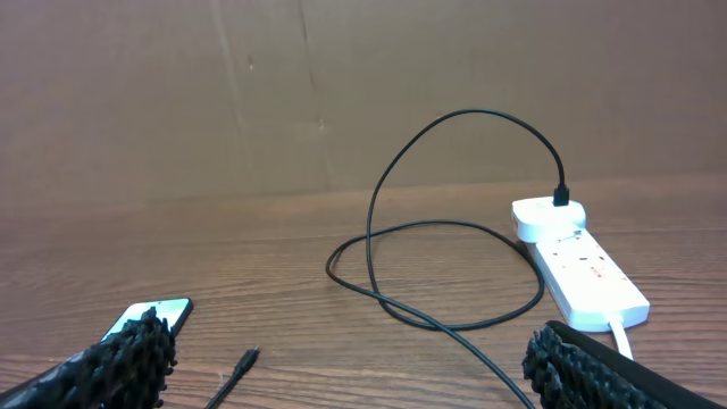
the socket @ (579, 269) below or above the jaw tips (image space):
Above.
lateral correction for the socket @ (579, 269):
Right.
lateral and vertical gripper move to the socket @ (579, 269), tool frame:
Right 20 centimeters and down 13 centimeters.
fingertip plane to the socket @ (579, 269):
21 centimeters.
